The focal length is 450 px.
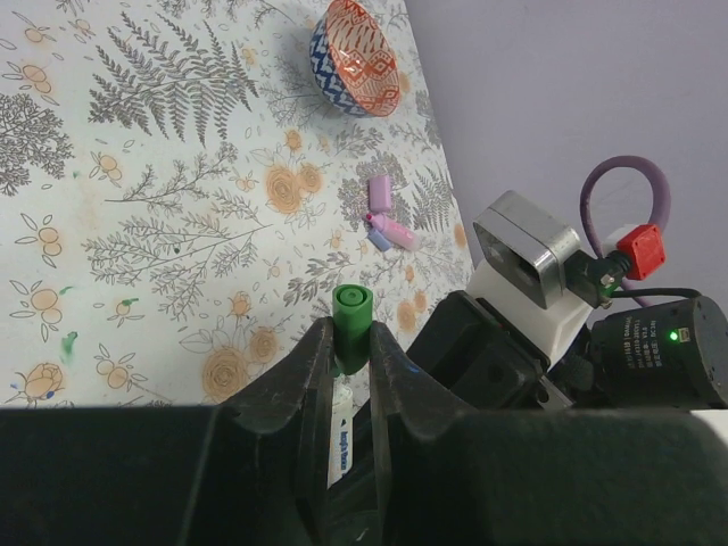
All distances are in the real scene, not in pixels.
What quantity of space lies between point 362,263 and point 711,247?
467 mm

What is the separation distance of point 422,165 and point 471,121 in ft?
0.474

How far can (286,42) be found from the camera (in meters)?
0.436

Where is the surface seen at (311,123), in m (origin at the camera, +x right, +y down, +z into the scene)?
(-0.044, -0.155, 0.448)

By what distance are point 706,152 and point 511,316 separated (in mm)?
525

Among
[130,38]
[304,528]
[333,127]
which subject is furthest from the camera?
[333,127]

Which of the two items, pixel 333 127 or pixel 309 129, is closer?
pixel 309 129

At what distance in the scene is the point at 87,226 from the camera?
0.266 meters

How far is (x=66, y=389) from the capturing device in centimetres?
24.5

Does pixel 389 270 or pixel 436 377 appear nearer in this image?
pixel 436 377

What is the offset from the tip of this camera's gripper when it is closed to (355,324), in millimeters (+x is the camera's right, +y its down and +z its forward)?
(1, -3, -11)

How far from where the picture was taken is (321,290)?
0.423 meters

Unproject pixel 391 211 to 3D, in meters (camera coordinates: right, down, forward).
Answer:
(0.045, -0.080, 0.544)

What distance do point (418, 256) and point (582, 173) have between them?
0.281 meters

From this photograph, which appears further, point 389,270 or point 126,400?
point 389,270

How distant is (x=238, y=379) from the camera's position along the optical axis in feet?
1.099

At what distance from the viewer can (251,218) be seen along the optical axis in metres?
0.369

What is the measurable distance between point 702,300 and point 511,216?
0.393 ft

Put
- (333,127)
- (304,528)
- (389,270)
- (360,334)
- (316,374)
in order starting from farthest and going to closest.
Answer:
(389,270)
(333,127)
(360,334)
(316,374)
(304,528)

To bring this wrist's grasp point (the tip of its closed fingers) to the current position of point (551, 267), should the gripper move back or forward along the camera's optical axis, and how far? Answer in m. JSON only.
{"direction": "forward", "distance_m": 0.030}

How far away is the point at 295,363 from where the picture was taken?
0.103 metres

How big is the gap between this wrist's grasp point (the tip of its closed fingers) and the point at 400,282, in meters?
0.389

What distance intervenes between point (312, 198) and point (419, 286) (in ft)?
0.666

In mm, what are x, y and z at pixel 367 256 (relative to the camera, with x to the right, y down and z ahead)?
(14, -23, 490)

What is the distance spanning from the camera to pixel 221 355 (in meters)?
0.326

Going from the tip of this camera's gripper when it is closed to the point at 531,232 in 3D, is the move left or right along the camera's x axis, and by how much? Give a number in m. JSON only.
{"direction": "right", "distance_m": 0.074}

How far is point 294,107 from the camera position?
431mm
